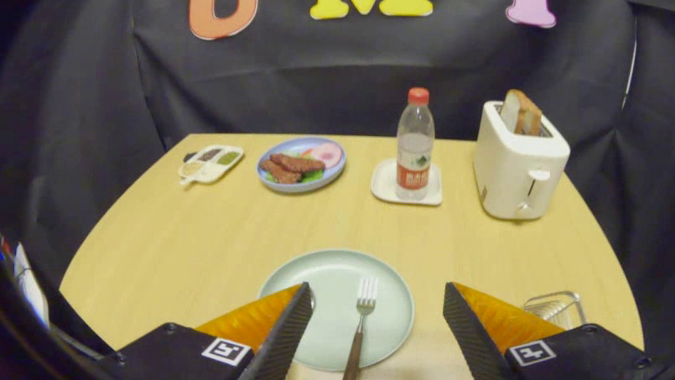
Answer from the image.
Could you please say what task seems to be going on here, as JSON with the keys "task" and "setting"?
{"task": "setting a table for a meal", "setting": "a light wooden table in front of a black cloth"}
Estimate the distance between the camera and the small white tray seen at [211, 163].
Looking through the camera, the small white tray seen at [211, 163] is about 64.4 cm away.
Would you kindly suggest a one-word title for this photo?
Mealtime
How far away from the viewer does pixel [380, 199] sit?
The distance from the camera to pixel [380, 199] is 51.1 cm.
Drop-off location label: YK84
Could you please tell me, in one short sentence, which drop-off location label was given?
The drop-off location label is YK84.
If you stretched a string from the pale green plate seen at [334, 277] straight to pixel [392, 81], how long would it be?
The actual distance between the pale green plate seen at [334, 277] and pixel [392, 81] is close to 60.8 cm.
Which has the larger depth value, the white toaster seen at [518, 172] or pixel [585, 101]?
Between pixel [585, 101] and the white toaster seen at [518, 172], the one that lies farther from the camera is pixel [585, 101].
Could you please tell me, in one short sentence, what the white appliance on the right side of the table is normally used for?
It is normally used for toasting slices of bread.
